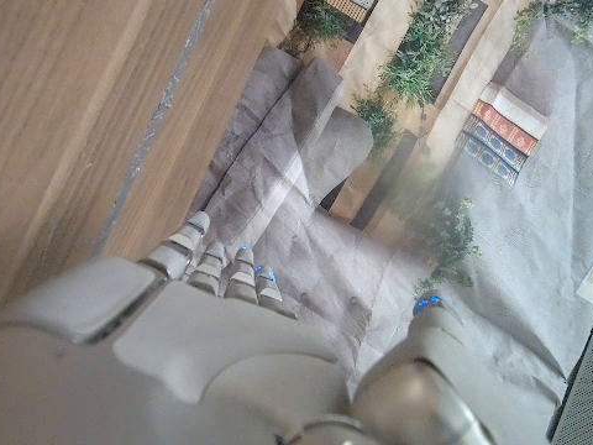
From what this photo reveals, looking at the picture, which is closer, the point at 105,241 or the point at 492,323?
the point at 105,241

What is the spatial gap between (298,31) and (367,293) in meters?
0.476

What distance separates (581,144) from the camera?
1.978 feet

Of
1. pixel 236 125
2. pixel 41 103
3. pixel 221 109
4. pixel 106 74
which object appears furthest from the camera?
pixel 236 125

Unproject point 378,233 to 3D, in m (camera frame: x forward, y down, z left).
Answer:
(0.559, 0.020, -0.156)

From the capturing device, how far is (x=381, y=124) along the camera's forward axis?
528 millimetres

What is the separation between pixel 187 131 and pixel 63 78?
0.193m

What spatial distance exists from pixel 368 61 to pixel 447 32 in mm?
172

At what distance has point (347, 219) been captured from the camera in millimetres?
556

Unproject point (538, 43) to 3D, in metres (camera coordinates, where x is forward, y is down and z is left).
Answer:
(0.589, -0.313, -0.454)

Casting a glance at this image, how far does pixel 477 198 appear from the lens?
1.865 ft

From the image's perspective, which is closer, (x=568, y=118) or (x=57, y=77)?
(x=57, y=77)

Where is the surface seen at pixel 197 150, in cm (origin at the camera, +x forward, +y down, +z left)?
(38.8, -9.6, 14.5)

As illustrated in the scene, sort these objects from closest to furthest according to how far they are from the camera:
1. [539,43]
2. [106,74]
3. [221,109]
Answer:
1. [106,74]
2. [221,109]
3. [539,43]

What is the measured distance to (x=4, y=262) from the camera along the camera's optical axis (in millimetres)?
139

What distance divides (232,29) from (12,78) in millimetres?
282

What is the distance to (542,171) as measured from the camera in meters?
0.593

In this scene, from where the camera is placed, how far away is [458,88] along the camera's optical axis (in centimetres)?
57.0

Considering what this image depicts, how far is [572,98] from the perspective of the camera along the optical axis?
59.9cm

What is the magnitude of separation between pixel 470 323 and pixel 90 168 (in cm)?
68.5

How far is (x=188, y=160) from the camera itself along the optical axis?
371 millimetres

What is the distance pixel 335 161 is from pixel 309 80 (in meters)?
0.144
